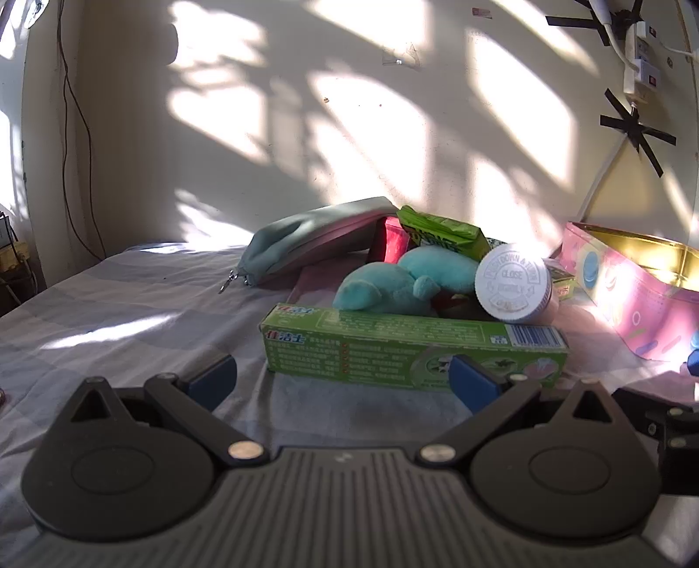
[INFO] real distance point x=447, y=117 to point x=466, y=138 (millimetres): 43
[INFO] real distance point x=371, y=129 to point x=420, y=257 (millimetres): 276
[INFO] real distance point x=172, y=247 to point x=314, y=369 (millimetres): 415
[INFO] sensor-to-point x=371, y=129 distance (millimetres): 432
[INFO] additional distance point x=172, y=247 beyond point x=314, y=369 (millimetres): 293
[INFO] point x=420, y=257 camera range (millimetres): 241
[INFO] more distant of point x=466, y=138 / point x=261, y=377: point x=466, y=138
